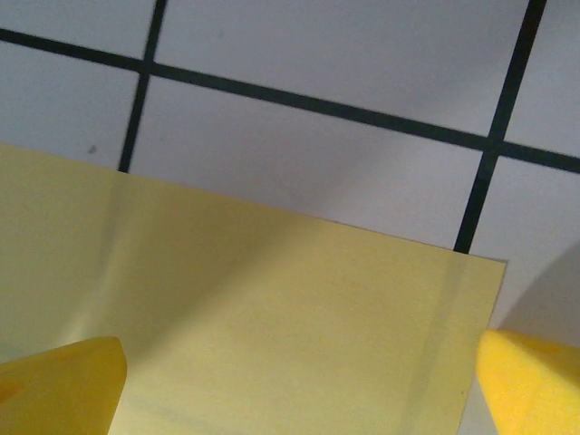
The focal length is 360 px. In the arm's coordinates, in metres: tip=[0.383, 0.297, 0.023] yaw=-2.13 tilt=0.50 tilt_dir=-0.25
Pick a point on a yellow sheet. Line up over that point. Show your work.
Yellow sheet: at (265, 321)
Going straight down, the gripper lands at: (302, 342)
Gap right in the picture ≈ -0.011 m
Gap up in the picture ≈ 0.006 m
Picture right, in the arm's axes = (cos(yaw), sin(yaw)) = (cos(-2.13), sin(-2.13)) = (-0.531, -0.848)
Picture up, in the arm's axes = (-sin(yaw), cos(yaw)) = (0.848, -0.531)
Move = gap right · picture right + gap up · picture up = -0.011 · (-0.531, -0.848) + 0.006 · (0.848, -0.531) = (0.011, 0.006) m
New position = tip + move = (0.383, 0.297) + (0.011, 0.006) = (0.394, 0.303) m
Distance to move = √(0.011² + 0.006²) = 0.013 m
Lined up before the move (within 0.02 m)? 0.013 < 0.02, so yes
